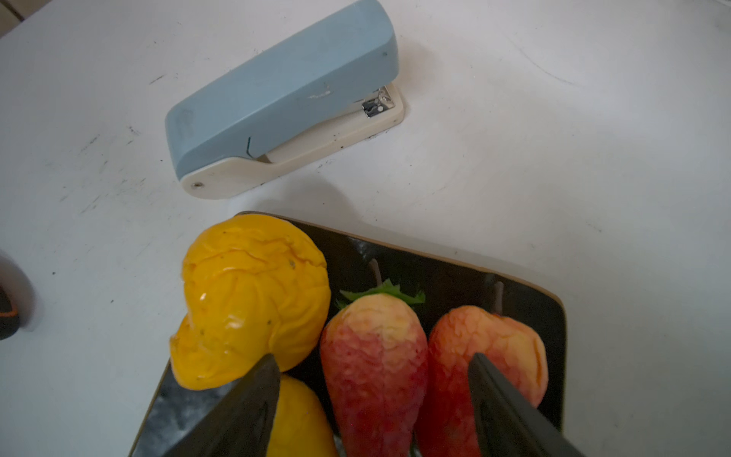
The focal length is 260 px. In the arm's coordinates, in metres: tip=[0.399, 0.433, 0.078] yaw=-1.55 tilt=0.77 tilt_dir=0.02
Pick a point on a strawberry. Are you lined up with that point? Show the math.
Strawberry: pixel (372, 324)
Spot straight below the gripper: (370, 367)
Error right in the image ≈ 0.001 m
Error up in the image ≈ 0.014 m
Image right, in the arm's axes = (cos(yaw), sin(yaw)) = (cos(-1.55), sin(-1.55)) = (0.021, -1.000)
Image up, in the arm's axes = (-sin(yaw), cos(yaw)) = (1.000, 0.021)
Move = error right * image right + error up * image up = 0.001 * (0.021, -1.000) + 0.014 * (1.000, 0.021) = (0.014, -0.001) m
Target = tip + move = (0.399, 0.433) + (0.014, -0.001) = (0.413, 0.432) m
Distance to move = sqrt(0.014^2 + (-0.001)^2) = 0.014 m
Lined up (within 0.02 m)? 0.014 < 0.02, so yes
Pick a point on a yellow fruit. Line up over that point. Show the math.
Yellow fruit: pixel (254, 292)
Spot straight below the gripper: (370, 367)
Error right in the image ≈ -0.045 m
Error up in the image ≈ 0.026 m
Image right, in the arm's axes = (cos(yaw), sin(yaw)) = (cos(-1.55), sin(-1.55)) = (0.021, -1.000)
Image up, in the arm's axes = (-sin(yaw), cos(yaw)) = (1.000, 0.021)
Move = error right * image right + error up * image up = -0.045 * (0.021, -1.000) + 0.026 * (1.000, 0.021) = (0.025, 0.046) m
Target = tip + move = (0.399, 0.433) + (0.025, 0.046) = (0.424, 0.479) m
Distance to move = sqrt(0.025^2 + 0.046^2) = 0.052 m
Lined up to begin with (within 0.02 m)? 0.052 >= 0.02, so no
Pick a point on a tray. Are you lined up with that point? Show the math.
Tray: pixel (518, 288)
Spot straight below the gripper: (370, 367)
Error right in the image ≈ 0.082 m
Error up in the image ≈ 0.029 m
Image right, in the arm's axes = (cos(yaw), sin(yaw)) = (cos(-1.55), sin(-1.55)) = (0.021, -1.000)
Image up, in the arm's axes = (-sin(yaw), cos(yaw)) = (1.000, 0.021)
Move = error right * image right + error up * image up = 0.082 * (0.021, -1.000) + 0.029 * (1.000, 0.021) = (0.031, -0.081) m
Target = tip + move = (0.399, 0.433) + (0.031, -0.081) = (0.430, 0.352) m
Distance to move = sqrt(0.031^2 + (-0.081)^2) = 0.087 m
Lined up (within 0.02 m)? 0.087 >= 0.02, so no
